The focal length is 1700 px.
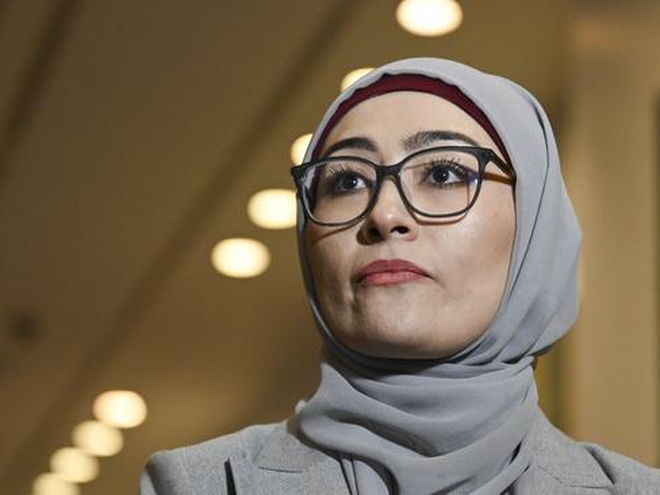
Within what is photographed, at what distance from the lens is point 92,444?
234 cm

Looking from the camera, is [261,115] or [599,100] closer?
[261,115]

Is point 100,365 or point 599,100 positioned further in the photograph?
point 599,100

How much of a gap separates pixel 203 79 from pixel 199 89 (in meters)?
0.02

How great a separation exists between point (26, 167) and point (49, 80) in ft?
0.54

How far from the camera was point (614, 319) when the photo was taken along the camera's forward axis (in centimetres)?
329

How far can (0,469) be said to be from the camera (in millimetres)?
2497

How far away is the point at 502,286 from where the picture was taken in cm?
146

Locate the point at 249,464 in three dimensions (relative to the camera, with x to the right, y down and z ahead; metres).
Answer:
(-0.07, 0.19, 1.47)

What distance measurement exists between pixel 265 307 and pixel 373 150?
1.03 m

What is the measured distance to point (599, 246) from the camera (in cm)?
330

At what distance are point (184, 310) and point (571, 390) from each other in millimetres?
801

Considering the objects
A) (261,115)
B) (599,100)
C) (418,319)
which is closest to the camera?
(418,319)

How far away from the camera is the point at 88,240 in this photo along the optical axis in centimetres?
288

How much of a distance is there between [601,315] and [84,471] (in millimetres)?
1273

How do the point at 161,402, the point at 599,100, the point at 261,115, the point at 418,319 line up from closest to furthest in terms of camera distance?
the point at 418,319 < the point at 161,402 < the point at 261,115 < the point at 599,100

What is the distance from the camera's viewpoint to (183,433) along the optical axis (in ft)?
7.23

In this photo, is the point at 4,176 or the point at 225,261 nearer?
the point at 225,261

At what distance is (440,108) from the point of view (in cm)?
150

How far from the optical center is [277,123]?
105 inches

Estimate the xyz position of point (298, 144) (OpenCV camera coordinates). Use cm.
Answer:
(-4, -14, 232)

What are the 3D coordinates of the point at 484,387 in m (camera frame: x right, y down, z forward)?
(0.13, 0.12, 1.43)

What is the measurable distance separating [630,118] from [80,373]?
1.37 metres
